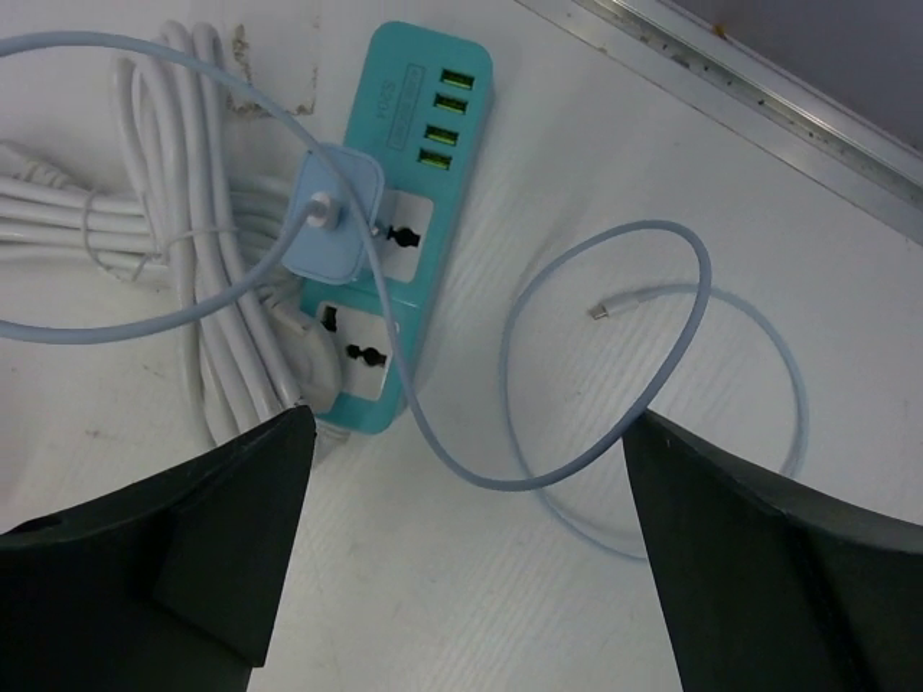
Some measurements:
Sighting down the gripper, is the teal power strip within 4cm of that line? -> Yes.
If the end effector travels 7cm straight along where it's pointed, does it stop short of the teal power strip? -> Yes.
